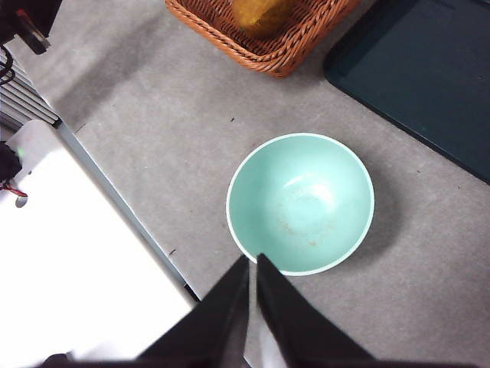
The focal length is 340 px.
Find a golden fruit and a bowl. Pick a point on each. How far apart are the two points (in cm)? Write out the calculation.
Golden fruit: at (260, 13), depth ≈ 36.9 cm
Bowl: at (300, 202), depth ≈ 33.1 cm
Difference across the image ≈ 20.2 cm
Depth difference = 36.9 - 33.1 = 3.8 cm
Total distance = √(difference across the image² + depth difference²) = √(20.2² + 3.8²) = 20.6 cm
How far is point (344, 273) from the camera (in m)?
0.303
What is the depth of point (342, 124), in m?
0.349
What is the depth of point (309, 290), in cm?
30.6
